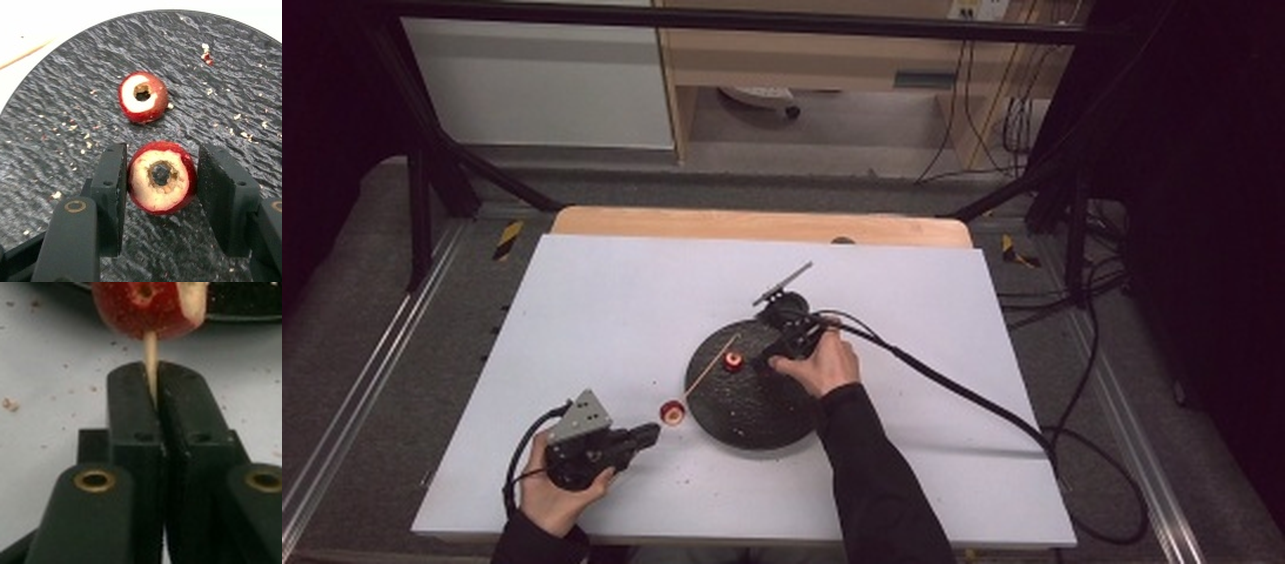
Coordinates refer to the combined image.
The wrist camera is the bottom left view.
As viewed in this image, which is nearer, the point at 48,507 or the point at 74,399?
the point at 48,507

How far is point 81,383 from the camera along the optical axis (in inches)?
6.28

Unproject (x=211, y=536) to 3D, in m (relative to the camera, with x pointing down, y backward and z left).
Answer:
(0.018, -0.080, -0.011)

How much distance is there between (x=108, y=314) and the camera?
0.094 meters

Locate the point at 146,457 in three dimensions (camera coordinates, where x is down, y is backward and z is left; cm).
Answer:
(0.5, -7.9, -0.1)

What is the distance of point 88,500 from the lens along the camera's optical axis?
0.068 meters

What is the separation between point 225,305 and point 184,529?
0.337 ft

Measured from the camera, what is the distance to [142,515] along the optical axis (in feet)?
0.264

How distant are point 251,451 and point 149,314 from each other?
0.081 metres

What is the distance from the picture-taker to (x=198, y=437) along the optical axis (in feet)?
0.263

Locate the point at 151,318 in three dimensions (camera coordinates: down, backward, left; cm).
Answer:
(-2.0, -9.1, -0.2)

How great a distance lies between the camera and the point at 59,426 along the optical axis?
0.149m

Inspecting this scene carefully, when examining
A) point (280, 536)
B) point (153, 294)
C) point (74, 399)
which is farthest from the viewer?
point (74, 399)

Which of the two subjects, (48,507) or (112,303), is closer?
(48,507)

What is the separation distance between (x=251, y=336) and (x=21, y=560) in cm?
14.3

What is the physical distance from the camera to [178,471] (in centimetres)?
8.0

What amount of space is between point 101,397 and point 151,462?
82mm

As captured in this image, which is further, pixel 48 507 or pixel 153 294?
pixel 153 294

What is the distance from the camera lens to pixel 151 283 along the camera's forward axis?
0.284ft

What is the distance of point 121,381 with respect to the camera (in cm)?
9.9

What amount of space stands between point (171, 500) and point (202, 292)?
0.040 metres

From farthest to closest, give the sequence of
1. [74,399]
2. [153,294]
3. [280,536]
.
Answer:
1. [74,399]
2. [153,294]
3. [280,536]

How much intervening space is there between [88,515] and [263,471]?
0.027 m
